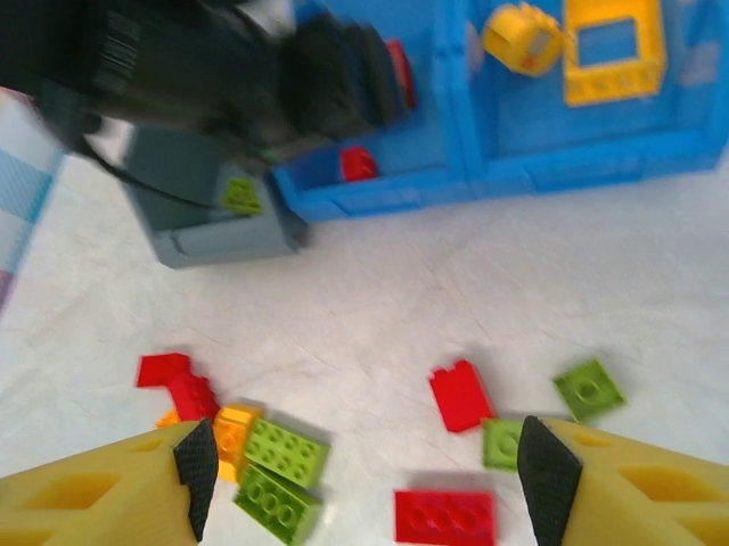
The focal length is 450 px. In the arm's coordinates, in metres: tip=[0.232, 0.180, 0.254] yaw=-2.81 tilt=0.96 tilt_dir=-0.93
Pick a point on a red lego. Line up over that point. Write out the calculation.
Red lego: pixel (464, 406)
Going straight down, the gripper lands at: (513, 469)
Gap right in the image ≈ -0.023 m
Gap up in the image ≈ 0.038 m
Image right, in the arm's axes = (cos(yaw), sin(yaw)) = (cos(-2.81), sin(-2.81)) = (-0.946, -0.326)
Image up, in the arm's axes = (-sin(yaw), cos(yaw)) = (0.326, -0.946)
Move = gap right × image right + gap up × image up = -0.023 × (-0.946, -0.326) + 0.038 × (0.326, -0.946) = (0.034, -0.028) m
Target = tip + move = (0.232, 0.180) + (0.034, -0.028) = (0.266, 0.152) m
Length of the move = √(0.034² + (-0.028)²) = 0.044 m
Already lined up (within 0.02 m)? 0.044 ≥ 0.02, so no
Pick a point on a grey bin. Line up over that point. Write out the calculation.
Grey bin: pixel (180, 164)
Going straight down, the gripper lands at: (513, 469)
Gap right in the image ≈ -0.284 m
Gap up in the image ≈ 0.296 m
Image right, in the arm's axes = (cos(yaw), sin(yaw)) = (cos(-2.81), sin(-2.81)) = (-0.946, -0.326)
Image up, in the arm's axes = (-sin(yaw), cos(yaw)) = (0.326, -0.946)
Move = gap right × image right + gap up × image up = -0.284 × (-0.946, -0.326) + 0.296 × (0.326, -0.946) = (0.365, -0.187) m
Target = tip + move = (0.232, 0.180) + (0.365, -0.187) = (0.597, -0.007) m
Length of the move = √(0.365² + (-0.187)²) = 0.410 m
Already lined up (within 0.02 m)? 0.410 ≥ 0.02, so no
